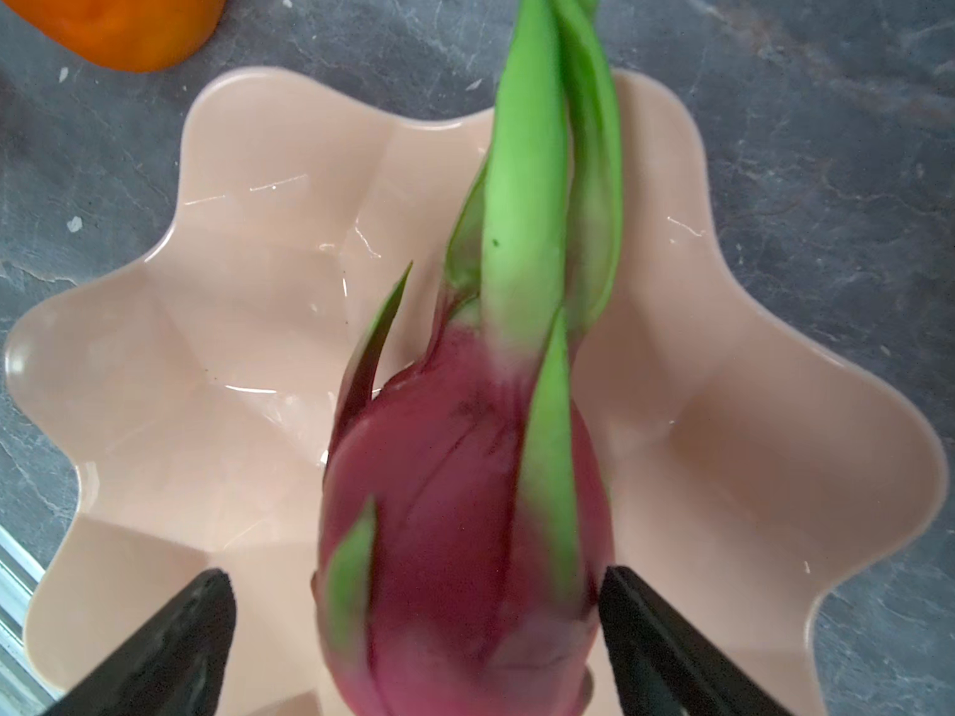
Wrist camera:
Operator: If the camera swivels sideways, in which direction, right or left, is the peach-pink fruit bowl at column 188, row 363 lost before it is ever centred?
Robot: right
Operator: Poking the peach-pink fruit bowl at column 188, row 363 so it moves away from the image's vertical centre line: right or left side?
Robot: right
